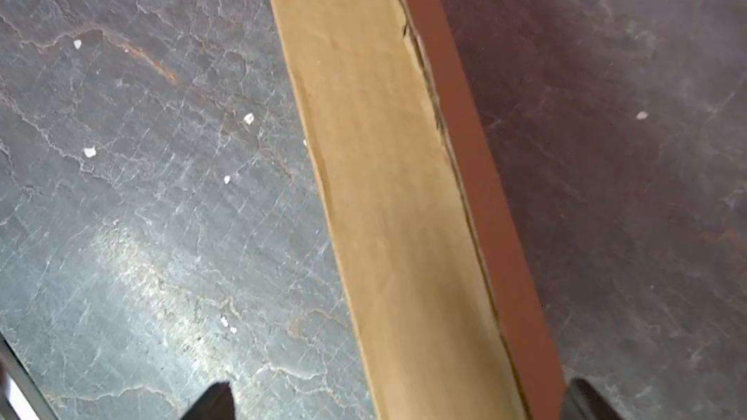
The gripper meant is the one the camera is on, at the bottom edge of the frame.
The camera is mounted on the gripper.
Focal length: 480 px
### Along the approach direction, how far is the paper box at column 366, row 140 past the fingertips?
10.0 centimetres

### The paper box at column 366, row 140 — how much sideways and how much up or down to line up?
0.7 centimetres left, 0.6 centimetres up

